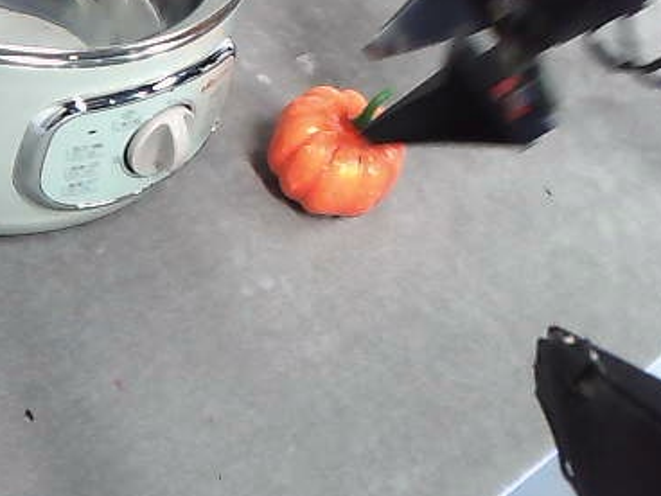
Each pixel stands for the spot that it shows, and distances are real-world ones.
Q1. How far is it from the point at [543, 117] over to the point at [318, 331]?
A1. 16.3 cm

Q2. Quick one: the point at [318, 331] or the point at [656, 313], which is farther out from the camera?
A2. the point at [656, 313]

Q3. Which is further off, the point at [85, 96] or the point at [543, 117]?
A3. the point at [543, 117]

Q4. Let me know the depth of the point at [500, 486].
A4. 44.2 cm

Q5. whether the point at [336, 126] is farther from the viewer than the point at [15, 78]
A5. yes

